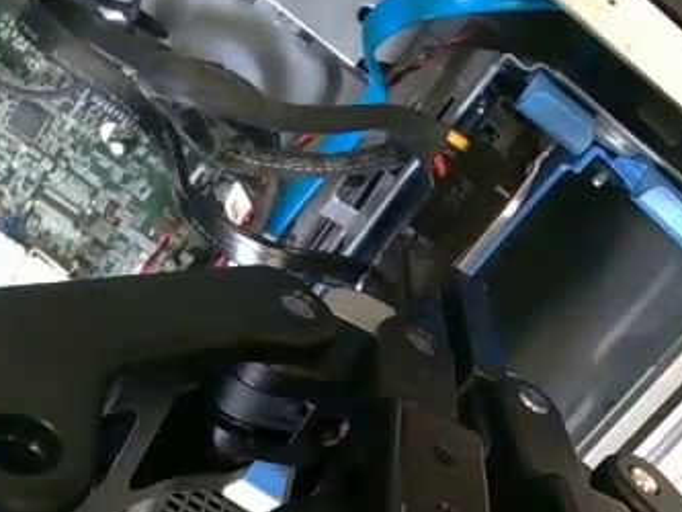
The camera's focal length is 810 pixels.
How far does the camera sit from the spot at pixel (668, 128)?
16.2 cm

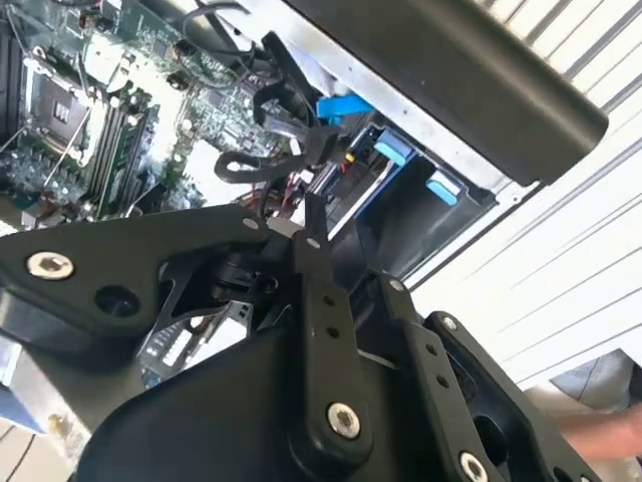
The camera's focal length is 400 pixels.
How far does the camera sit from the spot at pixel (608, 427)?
56.1 cm

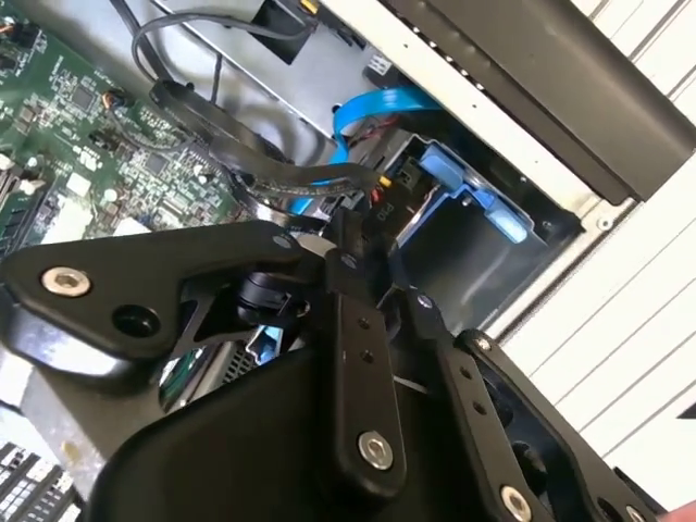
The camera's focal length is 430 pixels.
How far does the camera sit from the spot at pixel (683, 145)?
14.2 cm

